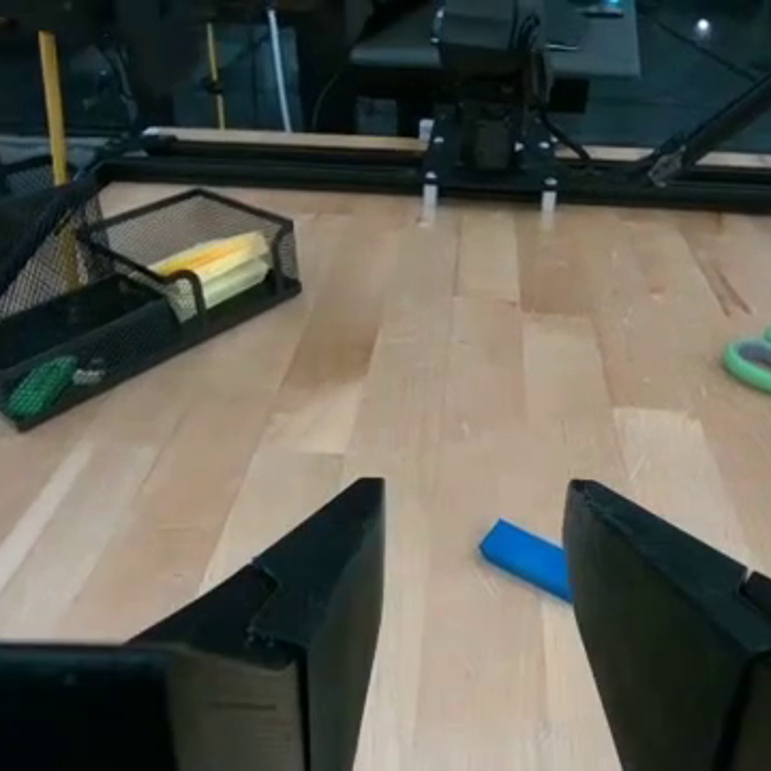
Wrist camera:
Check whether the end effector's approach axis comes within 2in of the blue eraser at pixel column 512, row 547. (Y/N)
N

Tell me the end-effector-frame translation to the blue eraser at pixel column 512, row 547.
1.4in right / 4.3in down / 6.4in forward

